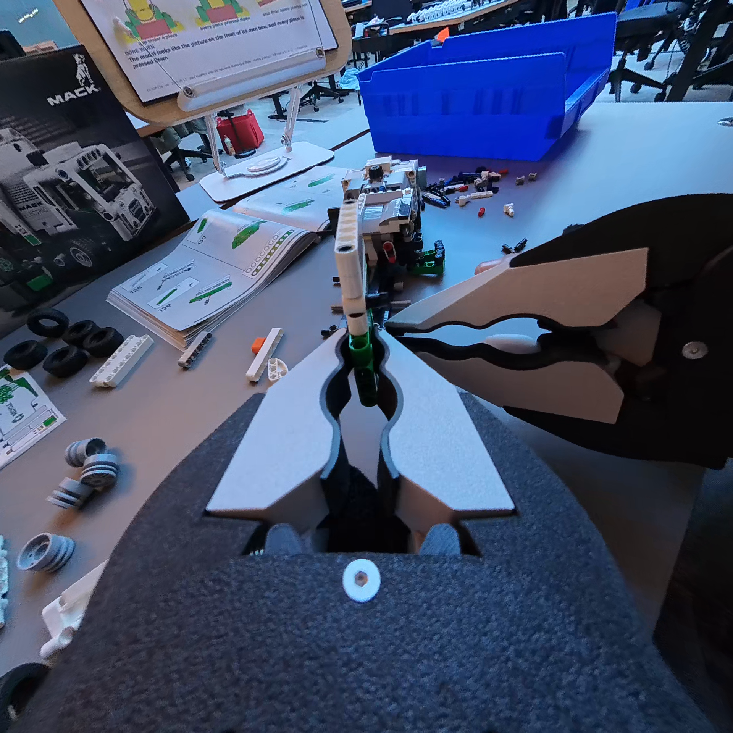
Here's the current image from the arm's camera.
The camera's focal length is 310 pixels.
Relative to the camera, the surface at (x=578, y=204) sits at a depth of 0.318 m.
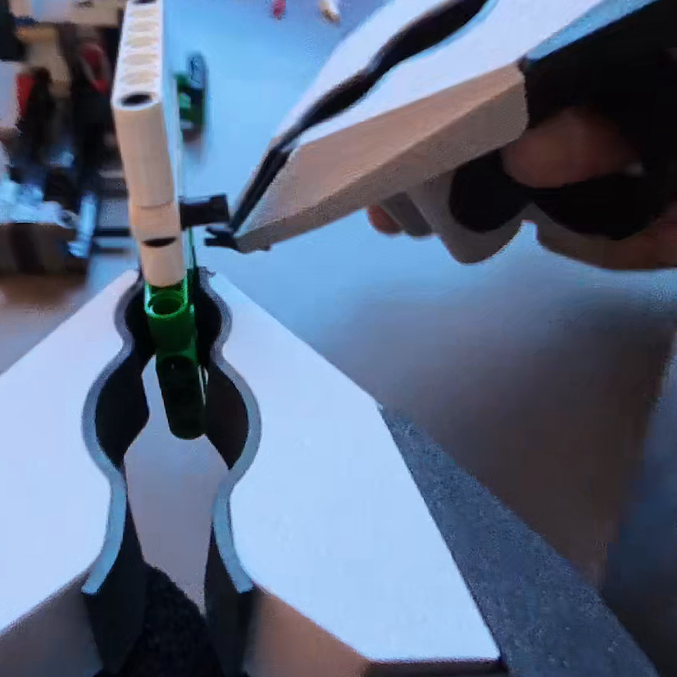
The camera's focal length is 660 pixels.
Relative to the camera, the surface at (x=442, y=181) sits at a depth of 0.164 m.
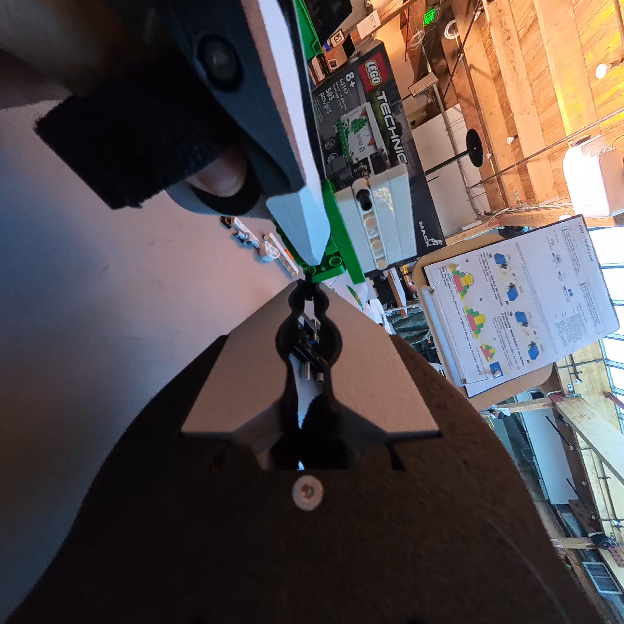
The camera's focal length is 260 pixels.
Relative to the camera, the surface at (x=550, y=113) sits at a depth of 3.979 m.
